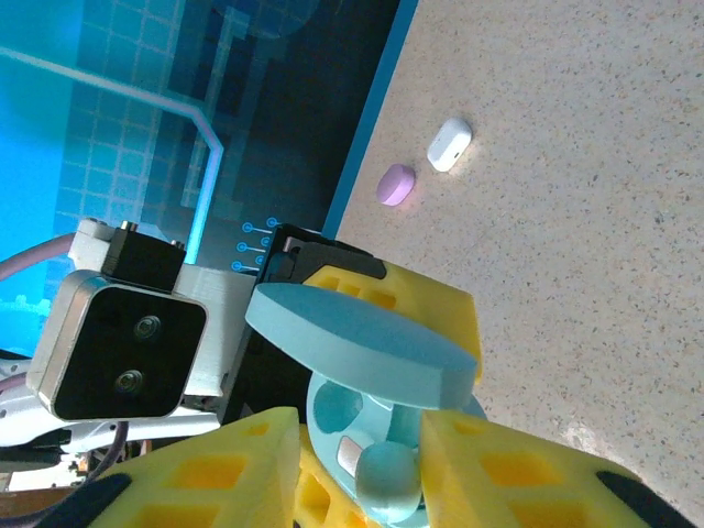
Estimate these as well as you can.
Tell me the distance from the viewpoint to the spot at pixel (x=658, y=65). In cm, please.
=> About 32.5 centimeters
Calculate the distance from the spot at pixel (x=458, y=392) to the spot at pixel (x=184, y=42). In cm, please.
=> About 66.8 centimeters
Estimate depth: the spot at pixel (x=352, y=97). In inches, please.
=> About 28.6 inches
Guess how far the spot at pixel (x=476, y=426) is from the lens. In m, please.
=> About 0.078 meters
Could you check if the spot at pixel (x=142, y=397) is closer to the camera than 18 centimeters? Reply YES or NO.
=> YES
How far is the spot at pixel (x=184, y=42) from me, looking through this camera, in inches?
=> About 23.4 inches
